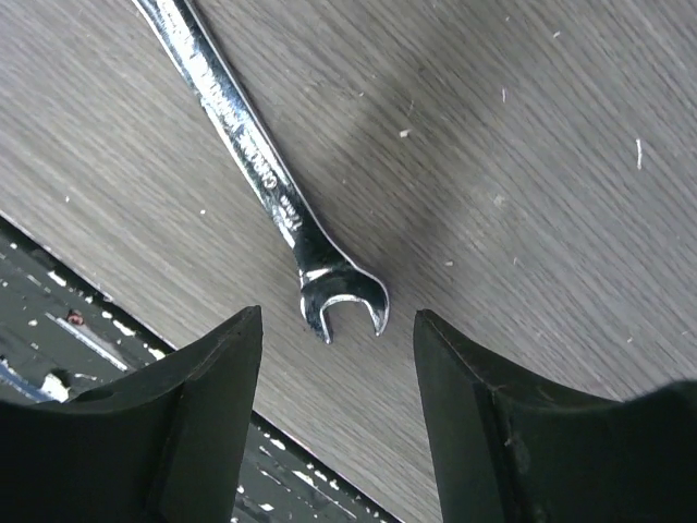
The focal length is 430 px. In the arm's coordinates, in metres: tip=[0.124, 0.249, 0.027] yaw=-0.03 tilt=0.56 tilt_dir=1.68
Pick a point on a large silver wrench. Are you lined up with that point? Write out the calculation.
Large silver wrench: pixel (332, 278)
Spot straight below the gripper: (339, 305)
Error right in the picture ≈ -0.002 m
Error up in the picture ≈ 0.010 m
Picture right, in the arm's axes = (cos(yaw), sin(yaw)) = (cos(-0.03), sin(-0.03)) = (1.000, -0.030)
Picture up, in the arm's axes = (-sin(yaw), cos(yaw)) = (0.030, 1.000)
Move = error right · picture right + error up · picture up = -0.002 · (1.000, -0.030) + 0.010 · (0.030, 1.000) = (-0.002, 0.010) m
Goal = tip + move = (0.124, 0.249) + (-0.002, 0.010) = (0.122, 0.259) m
Length of the move = √((-0.002)² + 0.010²) = 0.010 m
Lined up (within 0.02 m)? 0.010 < 0.02, so yes
